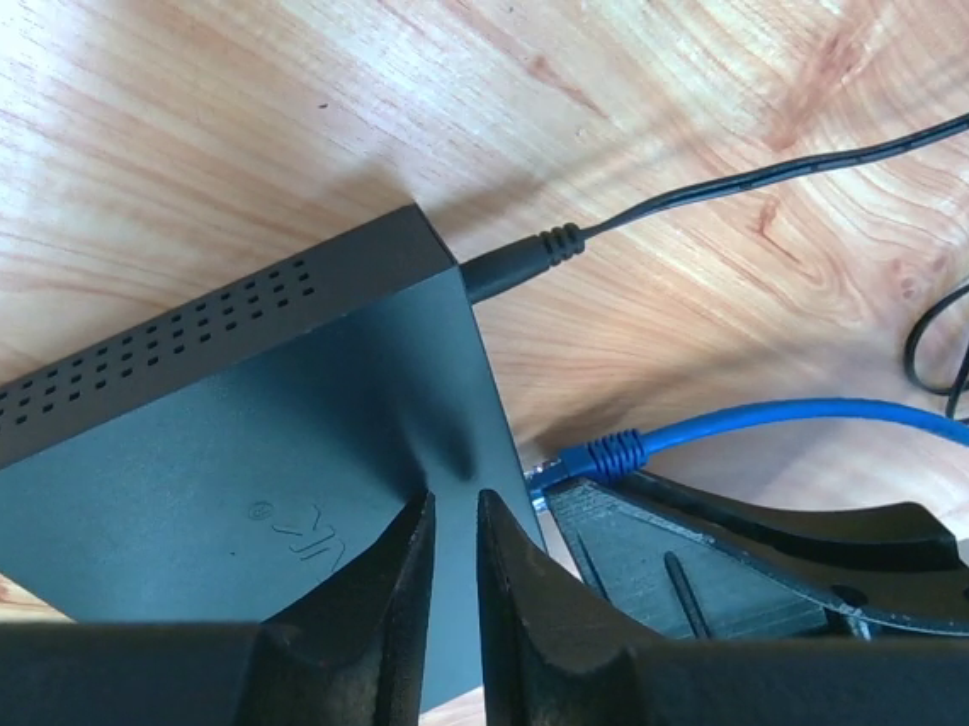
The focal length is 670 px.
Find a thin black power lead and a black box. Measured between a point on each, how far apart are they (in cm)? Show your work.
Thin black power lead: at (510, 264), depth ≈ 12.7 cm
Black box: at (201, 463), depth ≈ 11.9 cm
Difference across the image ≈ 6.8 cm
Depth difference = 12.7 - 11.9 = 0.8 cm
Distance = sqrt(difference across the image^2 + depth difference^2) = sqrt(6.8^2 + 0.8^2) = 6.8 cm
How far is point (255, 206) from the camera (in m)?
0.119
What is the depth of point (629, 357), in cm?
17.9
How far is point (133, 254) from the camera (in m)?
0.117
